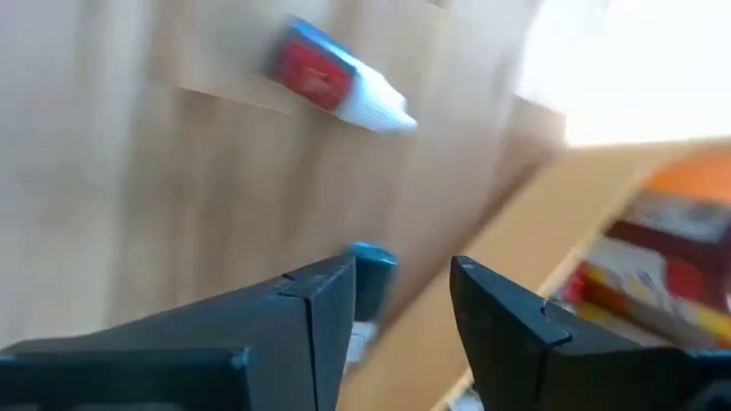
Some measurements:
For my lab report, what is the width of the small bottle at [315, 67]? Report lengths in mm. About 16 mm across.
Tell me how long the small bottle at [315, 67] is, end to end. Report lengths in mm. Somewhere around 48 mm.
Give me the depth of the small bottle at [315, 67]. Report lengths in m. It's roughly 0.099 m from the lens.
